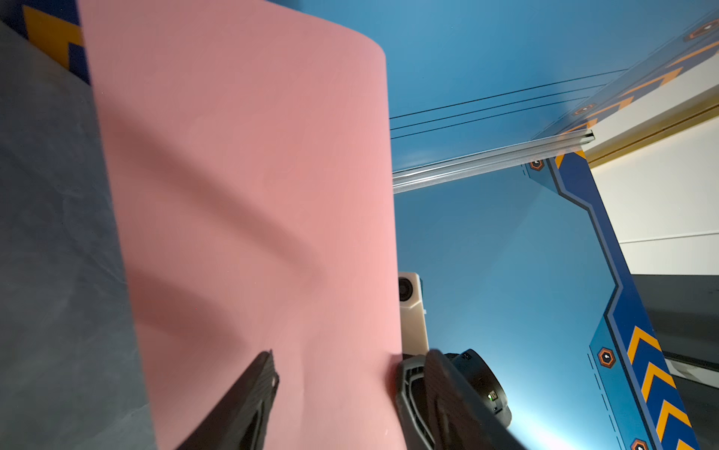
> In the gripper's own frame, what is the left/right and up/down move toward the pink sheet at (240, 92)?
left by 5.4 cm, up by 8.5 cm
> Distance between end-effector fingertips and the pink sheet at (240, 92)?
12.5 cm
